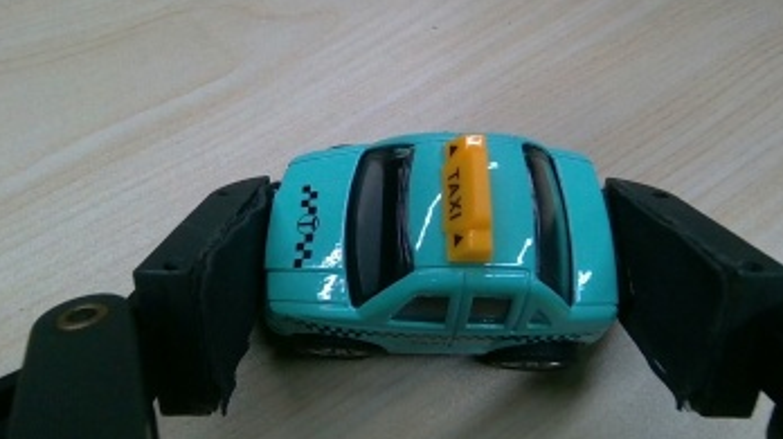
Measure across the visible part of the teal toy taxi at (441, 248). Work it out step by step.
Real span ≈ 5.3 cm
Edge pixels: (268, 242), (612, 255)
Apparent span = √((612 - 268)² + (255 - 242)²) = 344 px
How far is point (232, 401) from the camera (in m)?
0.097
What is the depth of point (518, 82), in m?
0.130
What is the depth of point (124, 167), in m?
0.119
